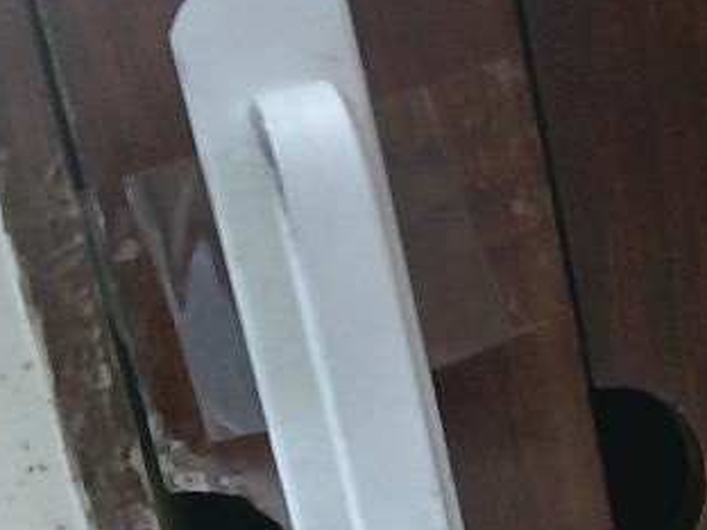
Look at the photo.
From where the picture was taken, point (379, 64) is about 18.5 cm away.
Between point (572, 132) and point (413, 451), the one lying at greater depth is point (572, 132).
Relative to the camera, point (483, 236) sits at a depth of 19.0 cm.
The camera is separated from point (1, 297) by 18.3 cm.
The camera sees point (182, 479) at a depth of 18.9 cm.
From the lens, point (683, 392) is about 19.6 cm away.
